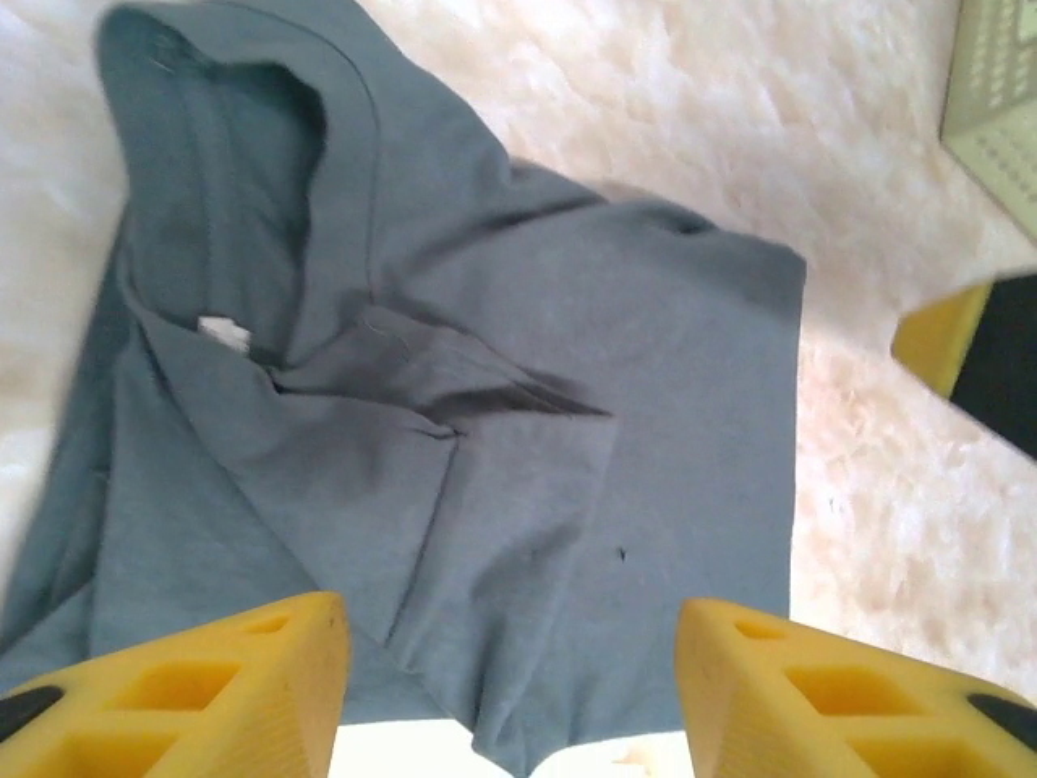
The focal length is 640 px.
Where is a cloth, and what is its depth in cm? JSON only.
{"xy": [470, 396], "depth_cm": 21.1}
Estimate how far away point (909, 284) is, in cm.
43.0
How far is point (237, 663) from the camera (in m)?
0.070
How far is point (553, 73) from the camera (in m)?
0.304
